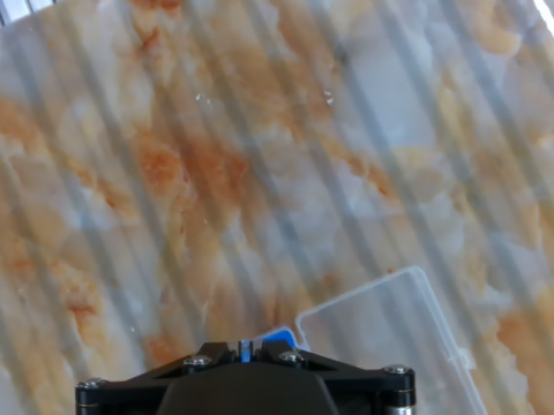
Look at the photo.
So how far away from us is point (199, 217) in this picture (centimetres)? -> roughly 34.7 cm
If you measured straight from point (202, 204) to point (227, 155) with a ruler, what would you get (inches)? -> roughly 1.5 in
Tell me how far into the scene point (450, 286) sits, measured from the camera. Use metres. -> roughly 0.344 m
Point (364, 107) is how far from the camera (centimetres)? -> roughly 35.5 cm
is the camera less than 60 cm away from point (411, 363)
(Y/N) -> Y
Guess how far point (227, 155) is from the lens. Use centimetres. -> roughly 35.1 cm
